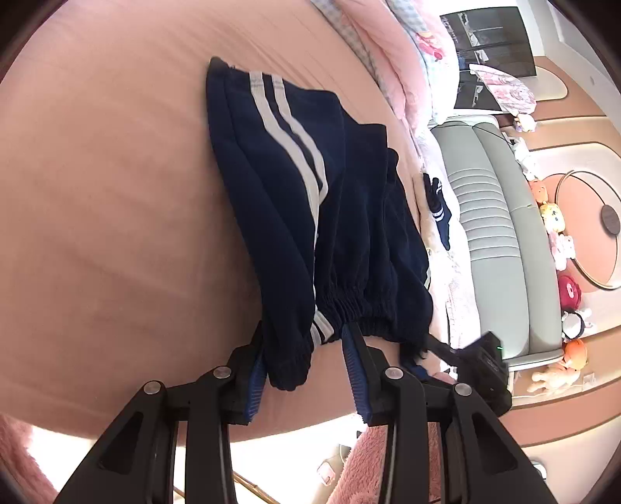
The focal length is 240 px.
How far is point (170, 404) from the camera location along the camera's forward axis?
6.2 cm

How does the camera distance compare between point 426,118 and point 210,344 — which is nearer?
point 210,344

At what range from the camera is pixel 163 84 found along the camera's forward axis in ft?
0.300

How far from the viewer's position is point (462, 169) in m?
1.072

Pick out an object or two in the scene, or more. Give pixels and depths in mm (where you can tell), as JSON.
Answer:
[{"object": "pink bed sheet", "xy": [116, 194], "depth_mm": 75}, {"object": "grey padded headboard", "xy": [500, 216], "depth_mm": 897}, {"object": "pink quilt", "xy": [387, 50]}]

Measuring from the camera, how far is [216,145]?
0.115 meters

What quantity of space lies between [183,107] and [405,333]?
11.58 inches

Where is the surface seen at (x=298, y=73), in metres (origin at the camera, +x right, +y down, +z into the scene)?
(-0.010, -0.221, 0.214)

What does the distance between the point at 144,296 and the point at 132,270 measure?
1.2 centimetres

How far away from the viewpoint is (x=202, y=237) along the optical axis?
0.107 metres

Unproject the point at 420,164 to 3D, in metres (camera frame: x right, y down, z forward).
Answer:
(0.434, -0.380, 0.786)

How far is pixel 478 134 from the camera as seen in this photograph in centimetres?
109.0

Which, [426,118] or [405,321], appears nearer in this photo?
[405,321]

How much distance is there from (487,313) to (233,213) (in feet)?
3.635

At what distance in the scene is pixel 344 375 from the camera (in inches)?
7.00

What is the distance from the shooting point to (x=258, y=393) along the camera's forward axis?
0.081 metres

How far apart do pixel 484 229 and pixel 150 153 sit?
1.262 meters
